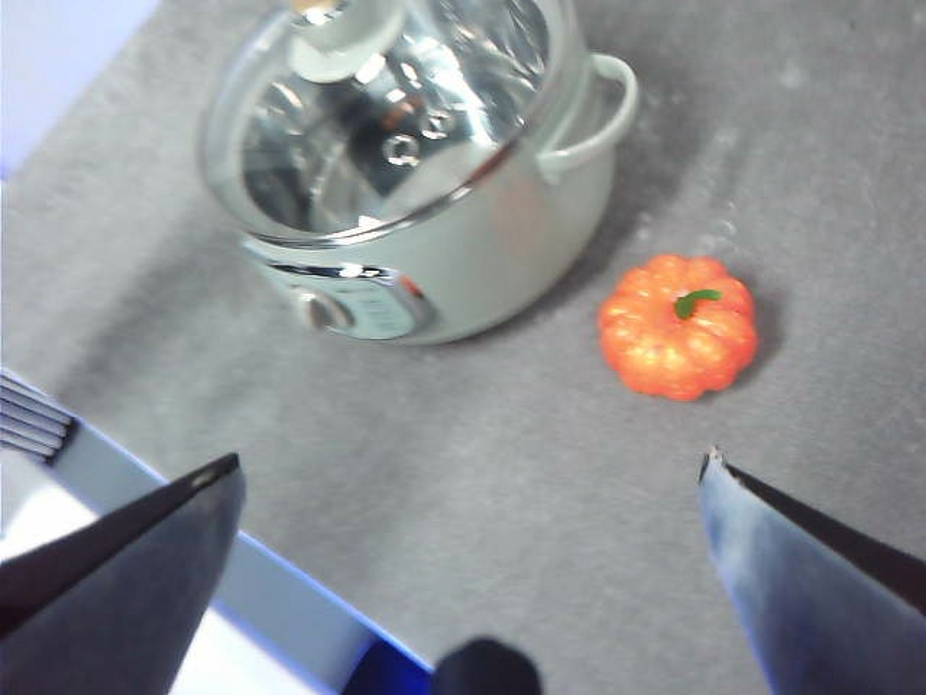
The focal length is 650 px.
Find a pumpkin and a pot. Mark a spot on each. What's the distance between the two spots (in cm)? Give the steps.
Pumpkin: pixel (676, 323), depth: about 34.1 cm
Pot: pixel (449, 246), depth: about 33.9 cm
Gap in the image plane: about 12.5 cm
Depth gap = 34.1 - 33.9 = 0.2 cm
Total distance = sqrt(gap in the image plane^2 + depth gap^2) = sqrt(12.5^2 + 0.2^2) = 12.5 cm
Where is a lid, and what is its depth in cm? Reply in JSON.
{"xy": [384, 107], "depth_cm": 48.4}
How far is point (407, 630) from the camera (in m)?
0.37
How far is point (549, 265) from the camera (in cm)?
39.0
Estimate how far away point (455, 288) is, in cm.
36.6
